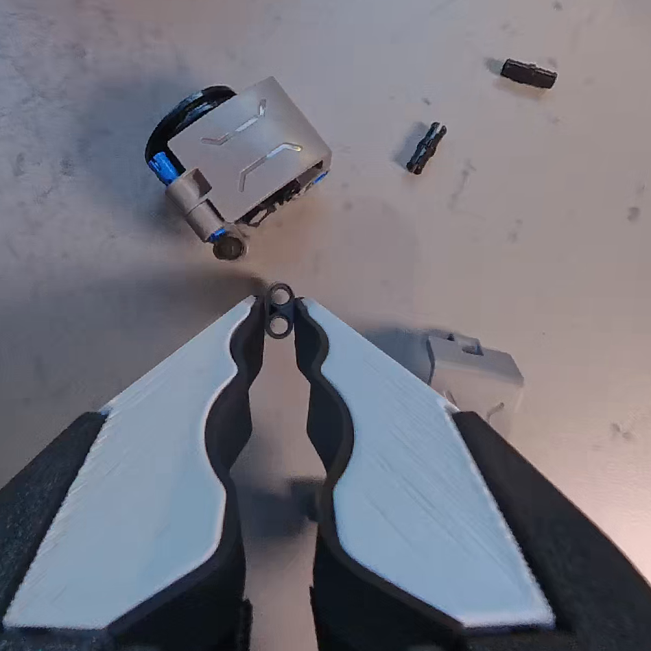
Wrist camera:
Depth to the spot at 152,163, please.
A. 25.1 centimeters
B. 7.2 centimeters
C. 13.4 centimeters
C.
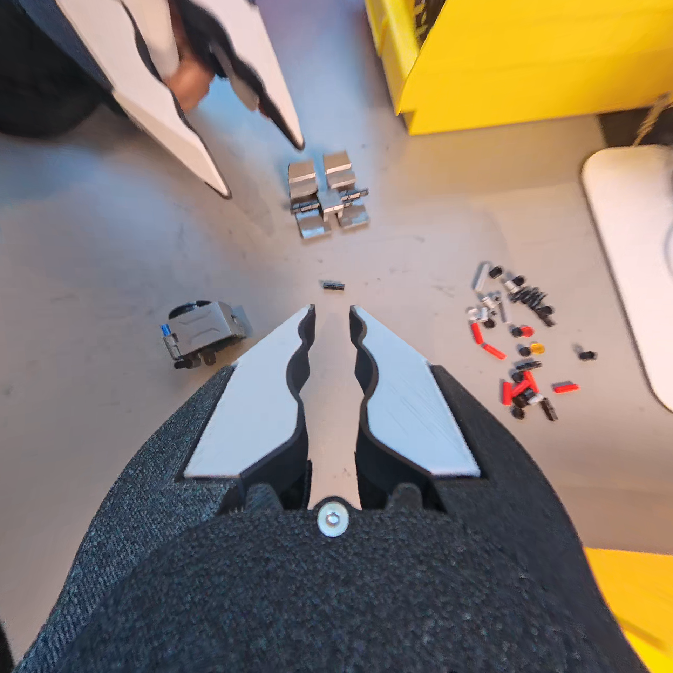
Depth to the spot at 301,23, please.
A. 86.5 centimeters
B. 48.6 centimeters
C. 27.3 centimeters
C.
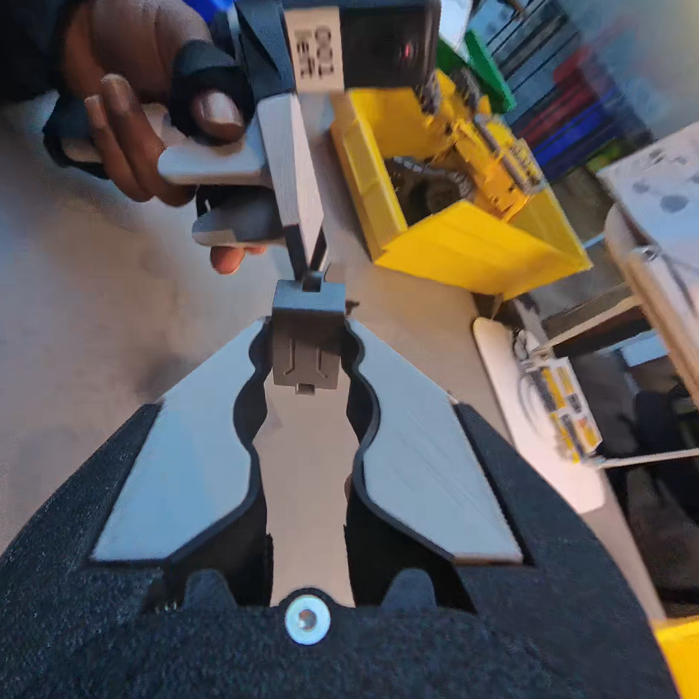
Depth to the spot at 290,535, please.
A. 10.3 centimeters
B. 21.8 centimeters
B.
